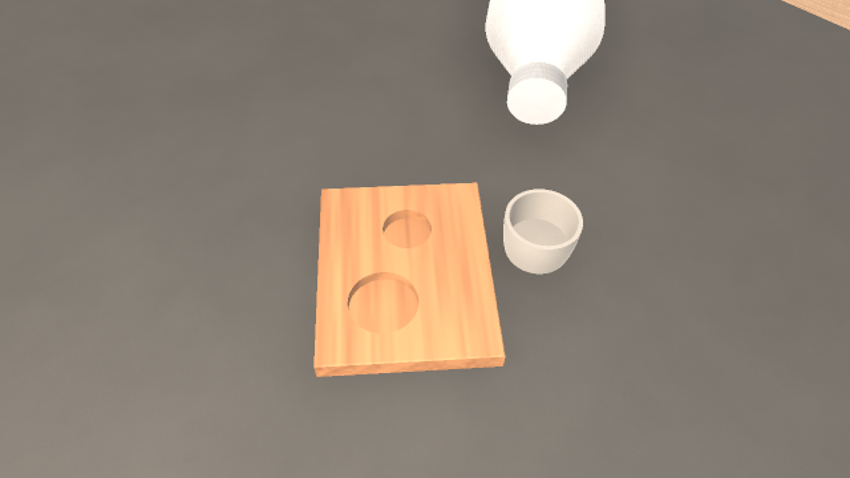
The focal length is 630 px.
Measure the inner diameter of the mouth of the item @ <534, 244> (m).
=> 0.032
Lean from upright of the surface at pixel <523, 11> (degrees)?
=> 50
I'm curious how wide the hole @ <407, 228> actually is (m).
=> 0.023
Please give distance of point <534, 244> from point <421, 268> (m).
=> 0.052
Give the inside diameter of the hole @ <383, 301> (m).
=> 0.031
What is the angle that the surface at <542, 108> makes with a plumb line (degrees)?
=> 0
